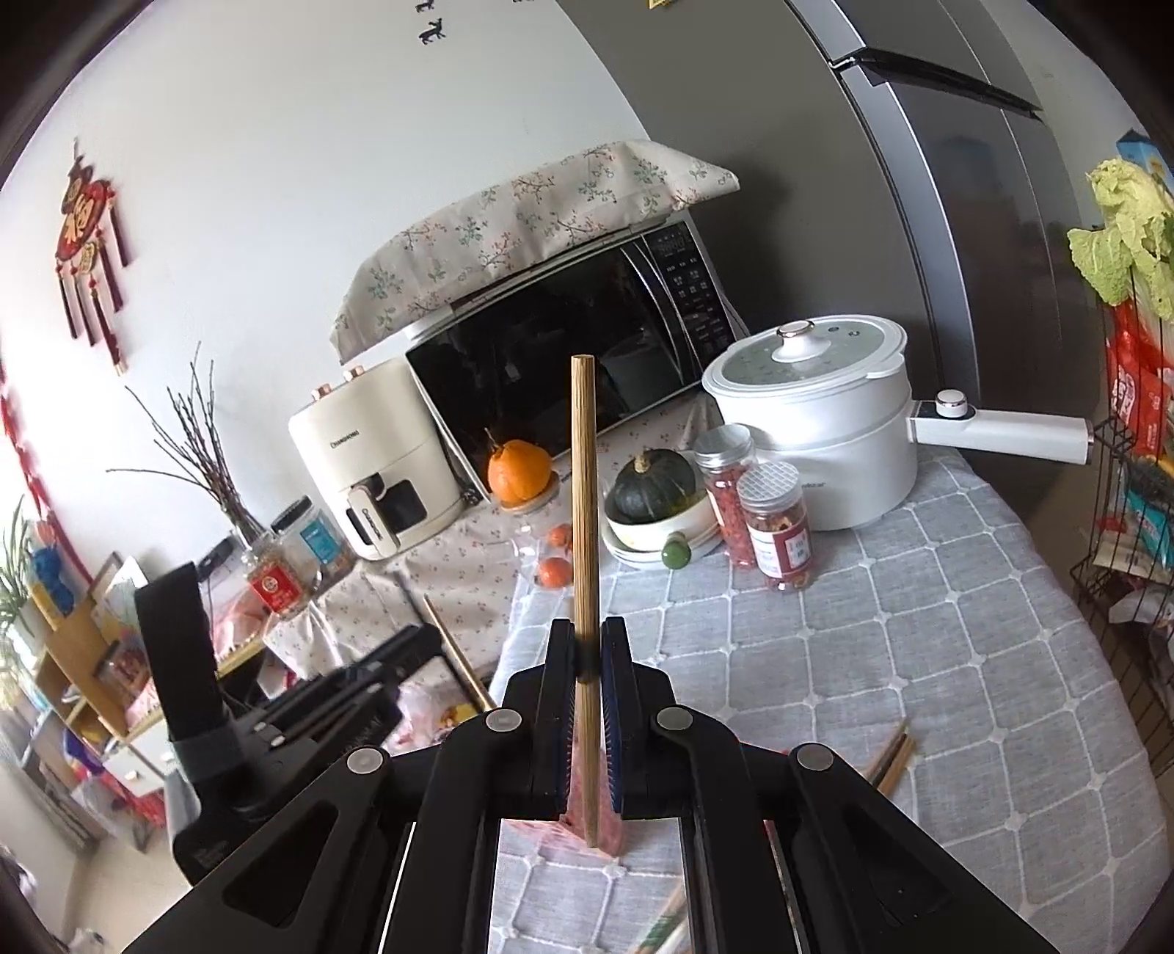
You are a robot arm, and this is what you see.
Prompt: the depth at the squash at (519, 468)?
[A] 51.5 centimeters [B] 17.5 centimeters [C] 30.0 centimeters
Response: [A] 51.5 centimeters

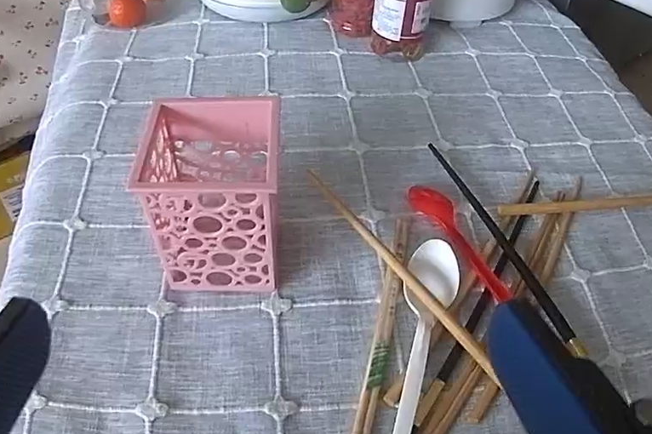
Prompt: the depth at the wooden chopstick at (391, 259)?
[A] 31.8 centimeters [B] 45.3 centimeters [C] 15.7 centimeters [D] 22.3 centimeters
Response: [A] 31.8 centimeters

